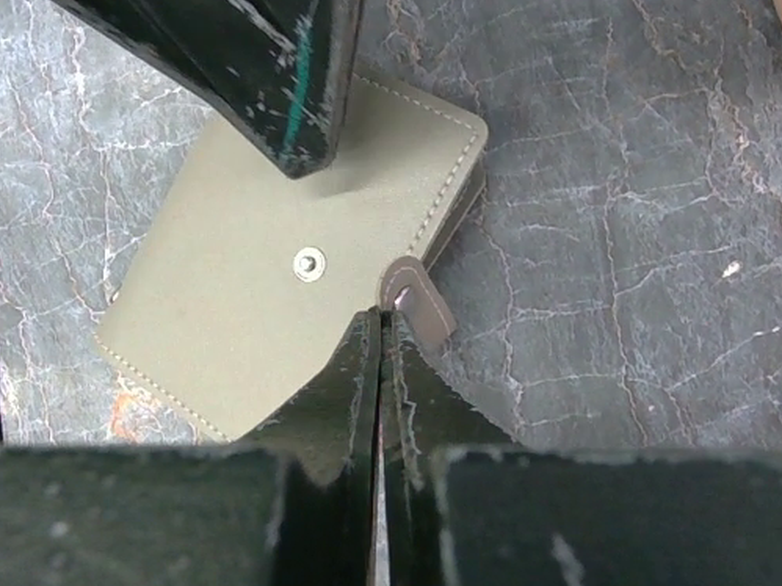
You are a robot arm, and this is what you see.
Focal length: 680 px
How far the fingers are from the card holder @ (273, 253)? No need to be exact. Don't use digits.

four centimetres

